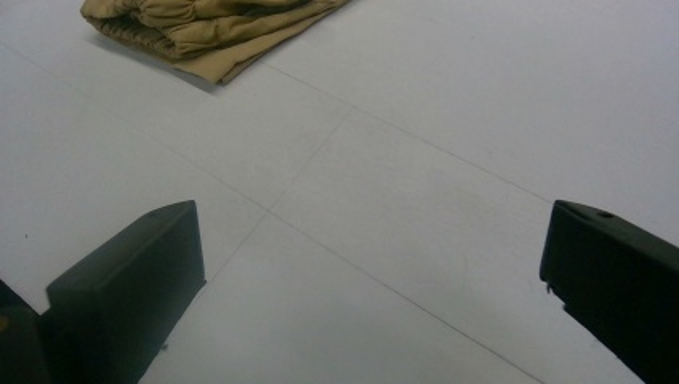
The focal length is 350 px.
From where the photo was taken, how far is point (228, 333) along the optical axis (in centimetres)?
17.1

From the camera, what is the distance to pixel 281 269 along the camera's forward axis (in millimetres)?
185

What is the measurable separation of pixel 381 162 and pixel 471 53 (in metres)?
0.12

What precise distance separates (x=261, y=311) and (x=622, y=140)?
0.24m

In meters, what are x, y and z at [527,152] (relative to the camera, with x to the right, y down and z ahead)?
(0.118, -0.024, 0.217)

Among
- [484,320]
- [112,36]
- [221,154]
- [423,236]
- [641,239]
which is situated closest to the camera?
[641,239]

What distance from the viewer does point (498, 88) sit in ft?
0.80

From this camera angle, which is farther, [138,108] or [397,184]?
[138,108]

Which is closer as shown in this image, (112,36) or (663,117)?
(663,117)

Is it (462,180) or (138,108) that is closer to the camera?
(462,180)

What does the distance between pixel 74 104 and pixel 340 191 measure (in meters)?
0.20

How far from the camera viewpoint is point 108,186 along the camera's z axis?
0.691ft

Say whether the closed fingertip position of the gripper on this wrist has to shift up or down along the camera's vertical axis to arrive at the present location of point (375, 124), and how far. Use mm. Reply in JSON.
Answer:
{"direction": "up", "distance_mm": 51}

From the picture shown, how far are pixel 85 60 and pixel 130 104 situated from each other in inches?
2.58

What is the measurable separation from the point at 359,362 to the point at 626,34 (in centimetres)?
31.0

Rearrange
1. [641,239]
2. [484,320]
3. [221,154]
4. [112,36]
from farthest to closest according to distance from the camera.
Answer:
[112,36], [221,154], [484,320], [641,239]

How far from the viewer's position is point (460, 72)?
0.820 feet

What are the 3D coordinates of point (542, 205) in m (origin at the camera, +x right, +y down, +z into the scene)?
(0.118, 0.008, 0.201)

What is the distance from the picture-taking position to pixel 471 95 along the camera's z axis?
24.0 centimetres

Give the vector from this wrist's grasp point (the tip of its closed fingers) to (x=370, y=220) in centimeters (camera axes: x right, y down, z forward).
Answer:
(0.9, 1.0, 8.5)

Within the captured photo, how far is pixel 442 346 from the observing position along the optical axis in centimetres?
16.7

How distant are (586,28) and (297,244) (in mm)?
279

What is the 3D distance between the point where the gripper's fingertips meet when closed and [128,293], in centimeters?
7.0

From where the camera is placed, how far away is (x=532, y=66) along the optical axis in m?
0.25

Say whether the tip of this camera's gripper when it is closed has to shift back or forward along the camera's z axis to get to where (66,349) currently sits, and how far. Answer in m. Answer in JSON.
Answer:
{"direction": "back", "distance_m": 0.057}

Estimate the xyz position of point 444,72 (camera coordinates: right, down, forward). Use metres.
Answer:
(0.076, -0.086, 0.250)

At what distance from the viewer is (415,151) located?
0.22 m
